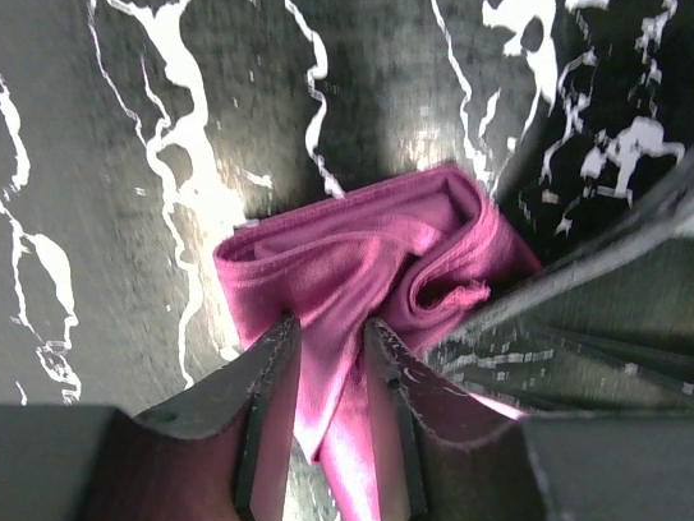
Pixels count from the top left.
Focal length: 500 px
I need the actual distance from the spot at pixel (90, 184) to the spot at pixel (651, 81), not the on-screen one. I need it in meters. 0.17 meters
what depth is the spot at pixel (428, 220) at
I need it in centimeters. 14 centimeters
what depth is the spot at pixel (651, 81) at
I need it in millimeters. 141 millimeters
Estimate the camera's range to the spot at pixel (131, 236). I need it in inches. 6 inches
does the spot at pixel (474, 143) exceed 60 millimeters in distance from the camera yes
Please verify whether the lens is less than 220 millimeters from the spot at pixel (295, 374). yes
